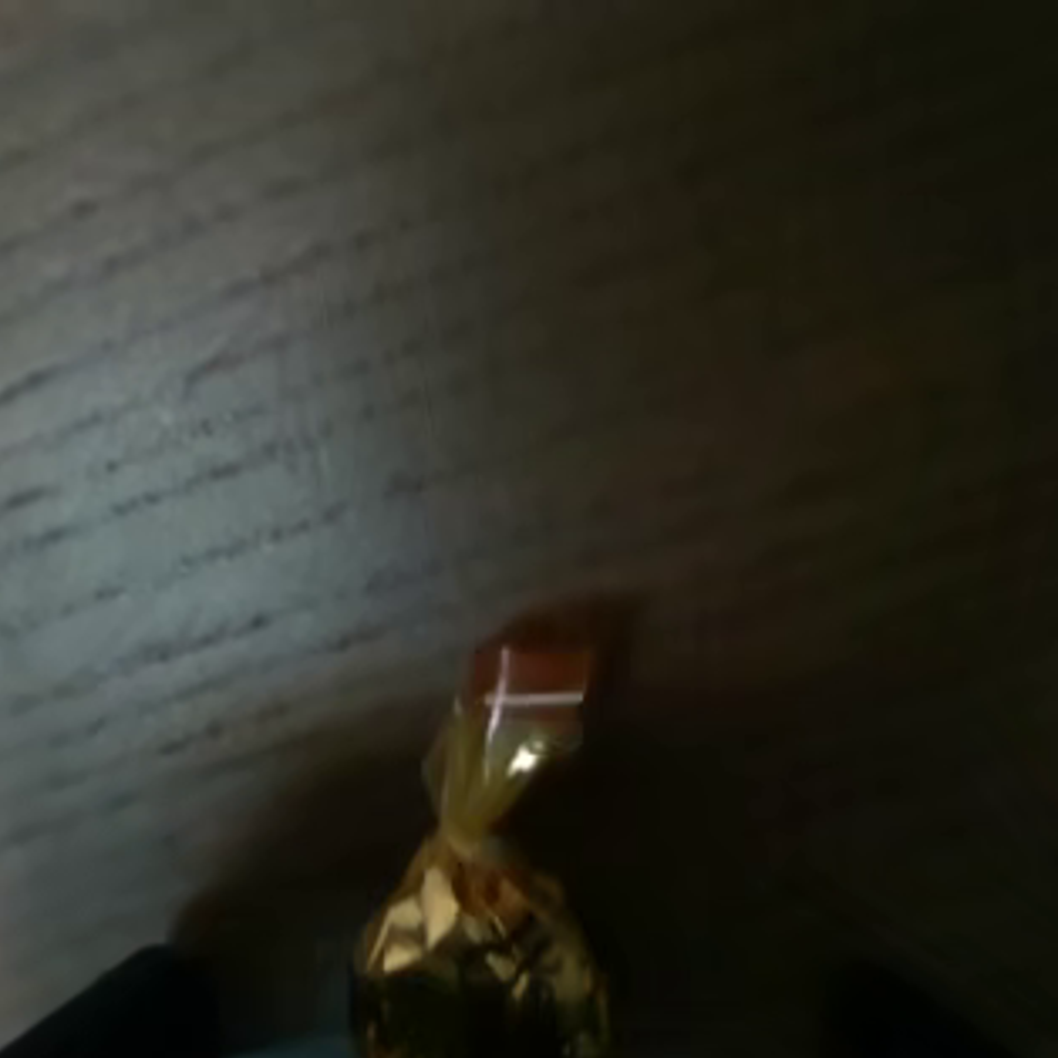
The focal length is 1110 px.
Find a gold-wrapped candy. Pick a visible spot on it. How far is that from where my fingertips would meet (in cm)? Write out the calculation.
Where the fingertips would meet: pixel (526, 956), depth ≈ 9.9 cm
Gold-wrapped candy: pixel (480, 1009), depth ≈ 8.4 cm
Forward = object depth - fingertip depth = 8.4 - 9.9 = -1.5 cm
Right of the fingertips ≈ -0.4 cm
Down from the fingertips ≈ -0.1 cm
Straight-line distance = √(forward² + right² + down²) = √((-1.5)² + (-0.4)² + (-0.1)²) = 1.6 cm
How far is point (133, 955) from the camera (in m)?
0.093
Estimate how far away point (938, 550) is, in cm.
8.8
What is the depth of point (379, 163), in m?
0.081
